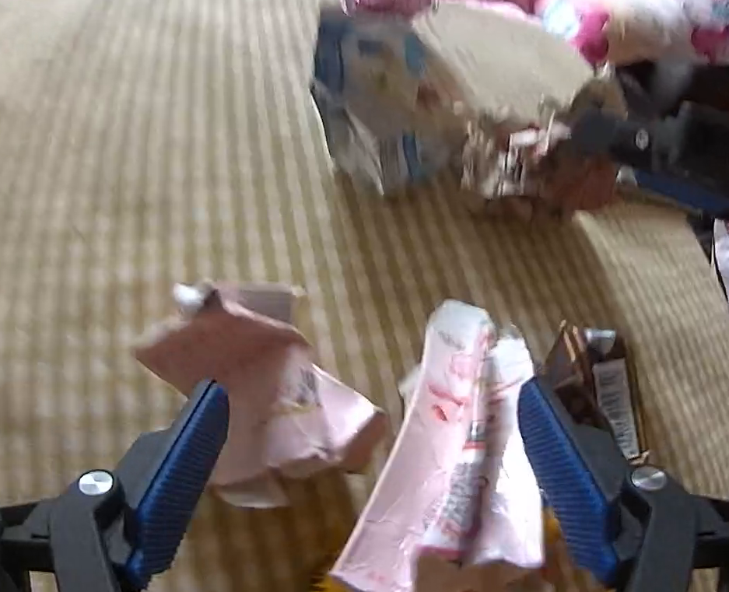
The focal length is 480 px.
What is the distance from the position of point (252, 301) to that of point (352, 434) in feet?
0.15

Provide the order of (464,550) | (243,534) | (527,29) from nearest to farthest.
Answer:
(464,550)
(243,534)
(527,29)

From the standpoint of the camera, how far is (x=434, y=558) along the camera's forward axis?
0.318ft

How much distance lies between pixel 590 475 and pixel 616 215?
0.23 meters

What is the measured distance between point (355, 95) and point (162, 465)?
16.0 centimetres

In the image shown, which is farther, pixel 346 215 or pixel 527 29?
pixel 527 29

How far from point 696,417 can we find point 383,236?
0.19 meters

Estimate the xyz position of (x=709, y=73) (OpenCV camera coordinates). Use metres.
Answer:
(0.921, -0.575, 0.928)

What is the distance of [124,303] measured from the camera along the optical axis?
5.98 inches

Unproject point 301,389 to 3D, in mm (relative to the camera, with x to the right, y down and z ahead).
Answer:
(-17, 25, 128)

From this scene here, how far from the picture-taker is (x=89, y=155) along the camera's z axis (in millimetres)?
174

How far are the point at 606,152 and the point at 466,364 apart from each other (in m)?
0.09

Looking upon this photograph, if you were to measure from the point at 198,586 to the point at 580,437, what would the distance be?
0.11m

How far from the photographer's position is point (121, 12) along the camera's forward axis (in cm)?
22.4

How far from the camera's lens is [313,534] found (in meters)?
0.14

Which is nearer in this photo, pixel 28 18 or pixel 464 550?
pixel 464 550

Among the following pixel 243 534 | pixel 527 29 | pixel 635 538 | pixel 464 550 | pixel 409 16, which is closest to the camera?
pixel 635 538

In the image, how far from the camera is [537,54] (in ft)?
1.14

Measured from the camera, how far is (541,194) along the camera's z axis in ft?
0.64

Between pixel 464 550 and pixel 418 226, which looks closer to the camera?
pixel 464 550

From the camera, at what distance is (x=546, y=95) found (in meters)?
0.31

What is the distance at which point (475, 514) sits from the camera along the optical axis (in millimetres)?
105

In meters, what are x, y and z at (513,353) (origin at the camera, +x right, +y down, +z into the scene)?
(0.046, 0.018, 0.143)
